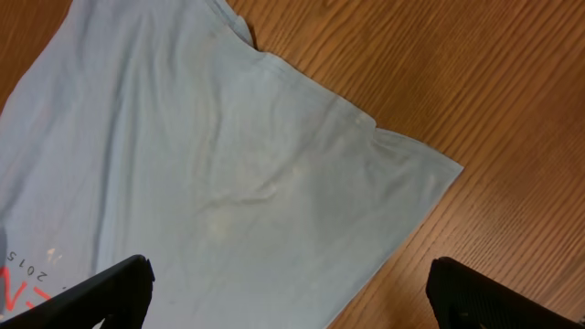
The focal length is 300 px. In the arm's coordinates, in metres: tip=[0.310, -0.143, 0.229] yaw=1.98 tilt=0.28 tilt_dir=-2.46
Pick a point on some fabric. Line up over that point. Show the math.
Fabric: pixel (187, 159)
Where the gripper would land: (307, 161)
Offset right in the picture ~ -0.138 m
Offset up in the picture ~ 0.001 m
Picture right, in the arm's axes = (cos(yaw), sin(yaw)) = (cos(1.98), sin(1.98)) = (-0.398, 0.917)
Picture up, in the arm's axes = (-sin(yaw), cos(yaw)) = (-0.917, -0.398)
Move = offset right * picture right + offset up * picture up = -0.138 * (-0.398, 0.917) + 0.001 * (-0.917, -0.398) = (0.054, -0.127) m
New position = tip + move = (0.310, -0.143) + (0.054, -0.127) = (0.364, -0.270) m
Distance to move = sqrt(0.054**2 + (-0.127)**2) = 0.138 m
Lined up before moving (within 0.02 m)? 0.138 >= 0.02, so no
